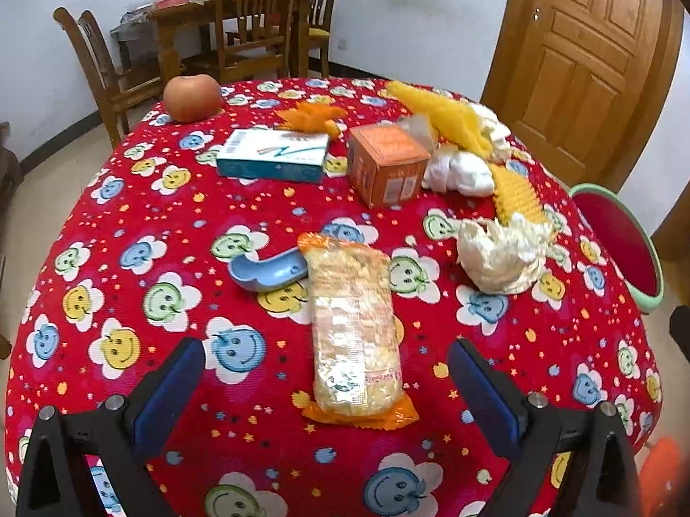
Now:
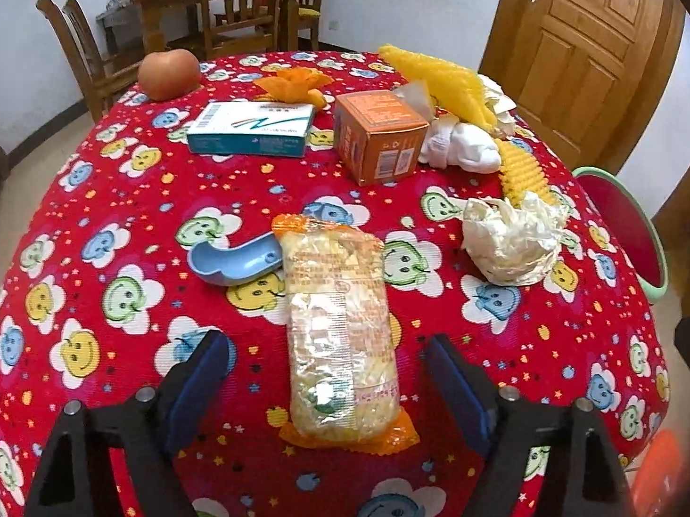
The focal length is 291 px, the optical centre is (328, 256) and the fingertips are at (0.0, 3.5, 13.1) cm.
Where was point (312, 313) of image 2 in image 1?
[333, 312]
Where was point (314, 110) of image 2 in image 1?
[329, 139]
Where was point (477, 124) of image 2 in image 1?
[474, 152]
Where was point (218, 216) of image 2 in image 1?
[248, 233]
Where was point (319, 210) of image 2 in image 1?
[336, 230]
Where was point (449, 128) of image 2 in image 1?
[449, 156]
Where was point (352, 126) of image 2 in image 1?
[363, 158]
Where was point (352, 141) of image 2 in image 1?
[364, 170]
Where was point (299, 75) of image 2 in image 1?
[317, 108]
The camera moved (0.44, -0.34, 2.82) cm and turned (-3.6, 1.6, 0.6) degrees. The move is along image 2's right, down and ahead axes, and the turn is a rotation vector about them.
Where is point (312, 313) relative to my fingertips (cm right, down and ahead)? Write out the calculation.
Same point in image 1: (333, 312)
Lens distortion: small
With the camera's turn undone = (333, 312) rotated by (3.6, -1.6, -0.6) degrees = (325, 293)
Parallax in y = 293 - 313 = -20 px
Pixels from centre = 293 - 256 = 37 px
Depth = (focal length * move down - pixels from centre * move ahead) / parallax = (291 * (-0.34) - 37 * 2.82) / (-20) = (-98.94 - 104.34) / (-20) = -203.28 / (-20) = 10.2 cm
Right of the camera = (x - centre x) * depth / focal length = (312 - 328) * 10.2 / 291 = -0.6 cm
Down from the camera = (y - centre y) * depth / focal length = (313 - 256) * 10.2 / 291 = 2.0 cm
From the fingertips = (right, down, depth) - fingertips = (-0.6, 2.0, 10.2) - (0.0, 3.5, 13.1) = (-0.6, -1.5, -2.9) cm
If I closed now, would that point be between the fingertips? no
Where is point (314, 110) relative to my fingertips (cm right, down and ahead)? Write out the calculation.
Same point in image 1: (329, 139)
Lens distortion: too large to triangulate
Estimated depth ≈ 20.7 cm
Right of the camera ≈ -1.2 cm
Down from the camera ≈ -11.4 cm
From the fingertips = (right, down, depth) - fingertips = (-1.2, -11.4, 20.7) - (0.0, 3.5, 13.1) = (-1.2, -14.9, 7.6) cm
If I closed now, would that point be between the fingertips? no
